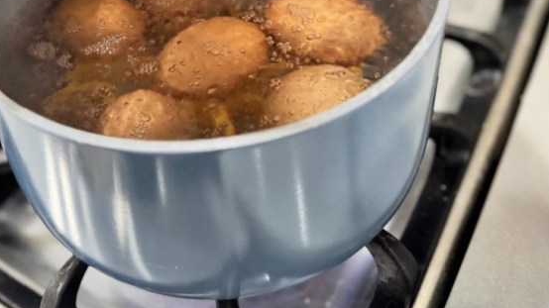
What's nearer the camera in this picture, the saucepan or the brown egg at (325, 25)?
Answer:
The saucepan
Next, the distance between the saucepan at (182, 181) and the brown egg at (325, 25). In cm, please.
Answer:
Approx. 14.6 centimetres
What depth would a depth sensor at the camera report for the pot rim? In cm, please.
Answer:
Approx. 40.5 centimetres
